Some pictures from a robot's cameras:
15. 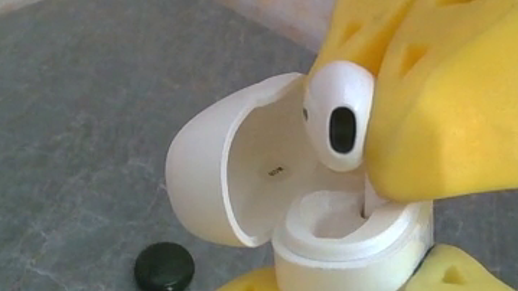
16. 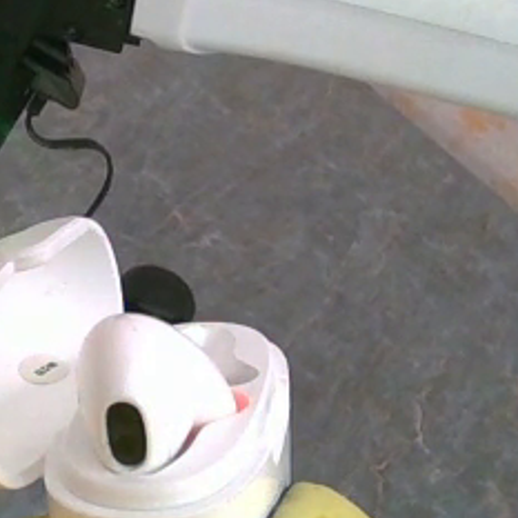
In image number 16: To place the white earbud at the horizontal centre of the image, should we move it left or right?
right
